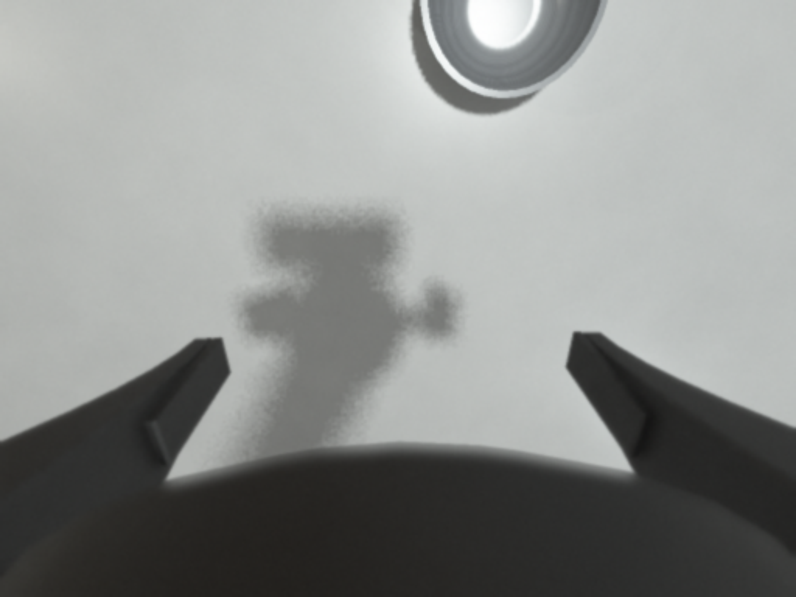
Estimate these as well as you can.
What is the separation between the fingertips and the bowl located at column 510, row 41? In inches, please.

7.5in

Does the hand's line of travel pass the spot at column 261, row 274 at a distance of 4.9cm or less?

no

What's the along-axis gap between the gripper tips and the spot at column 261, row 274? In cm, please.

16.5cm

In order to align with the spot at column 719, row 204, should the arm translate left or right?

right

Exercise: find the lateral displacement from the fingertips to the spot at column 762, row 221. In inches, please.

right by 8.9in

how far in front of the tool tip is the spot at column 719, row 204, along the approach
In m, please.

0.155m

